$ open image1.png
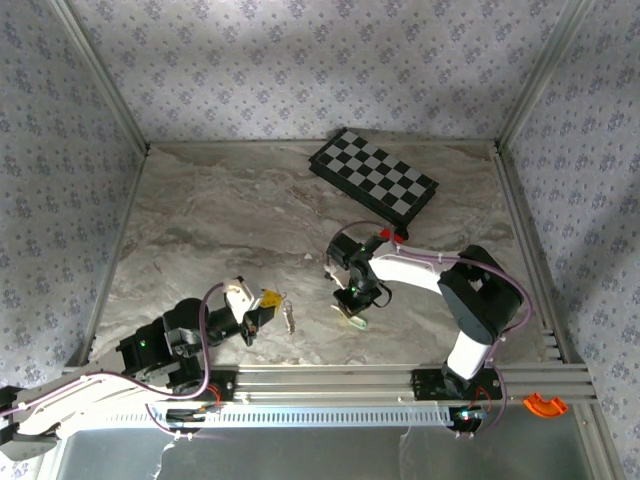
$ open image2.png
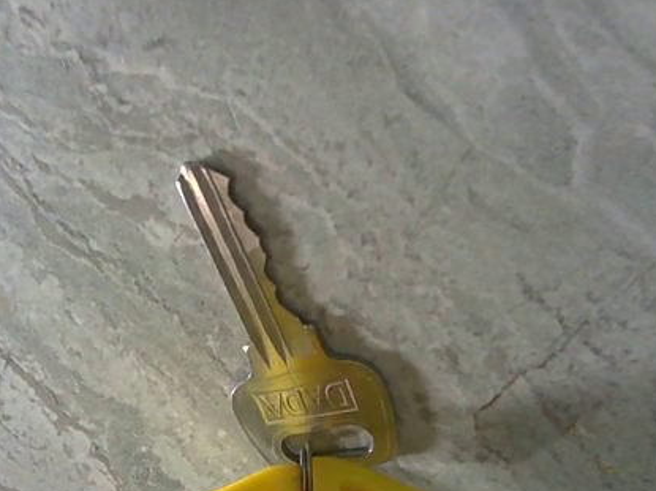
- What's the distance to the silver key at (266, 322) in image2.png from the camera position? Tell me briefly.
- 3.5 inches, roughly.
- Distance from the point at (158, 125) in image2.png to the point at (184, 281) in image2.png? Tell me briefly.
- Close to 0.9 inches.
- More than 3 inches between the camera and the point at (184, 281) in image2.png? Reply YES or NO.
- YES
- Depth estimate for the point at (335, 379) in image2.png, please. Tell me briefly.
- Its depth is about 3.6 inches.
